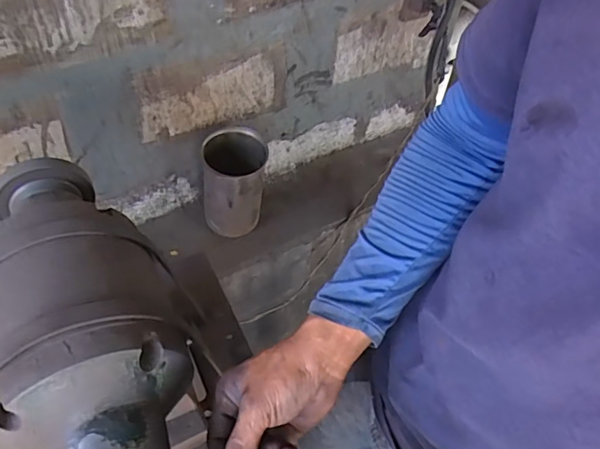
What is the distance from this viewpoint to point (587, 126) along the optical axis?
221mm

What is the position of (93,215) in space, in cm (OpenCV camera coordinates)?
(-18.8, -0.8, 44.4)

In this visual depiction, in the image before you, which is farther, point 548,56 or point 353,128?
point 353,128

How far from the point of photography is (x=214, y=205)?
3.207 ft

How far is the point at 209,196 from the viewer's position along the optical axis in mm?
1012

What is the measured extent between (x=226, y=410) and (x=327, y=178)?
86.6 cm

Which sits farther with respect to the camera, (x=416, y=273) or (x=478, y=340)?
(x=416, y=273)

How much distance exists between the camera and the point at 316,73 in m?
1.035

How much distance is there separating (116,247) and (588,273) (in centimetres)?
36.5

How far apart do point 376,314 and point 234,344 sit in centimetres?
27.2

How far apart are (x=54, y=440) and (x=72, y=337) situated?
0.074 meters

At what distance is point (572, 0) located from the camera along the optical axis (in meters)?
0.235

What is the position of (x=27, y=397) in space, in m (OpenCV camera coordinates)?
(-0.188, 0.119, 0.337)

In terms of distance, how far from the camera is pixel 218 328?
628 millimetres

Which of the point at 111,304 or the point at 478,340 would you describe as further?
the point at 111,304

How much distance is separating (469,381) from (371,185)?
0.814 meters

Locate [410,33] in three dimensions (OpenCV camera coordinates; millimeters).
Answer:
(253, -438, 1116)

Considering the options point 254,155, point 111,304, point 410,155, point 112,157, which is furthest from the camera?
point 254,155

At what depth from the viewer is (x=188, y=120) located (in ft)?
3.088

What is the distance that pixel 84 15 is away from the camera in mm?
708

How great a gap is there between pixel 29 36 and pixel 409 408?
2.270ft

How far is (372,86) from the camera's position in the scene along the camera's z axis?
1166 mm

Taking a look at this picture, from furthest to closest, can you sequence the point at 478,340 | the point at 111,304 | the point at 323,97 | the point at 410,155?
the point at 323,97
the point at 410,155
the point at 111,304
the point at 478,340
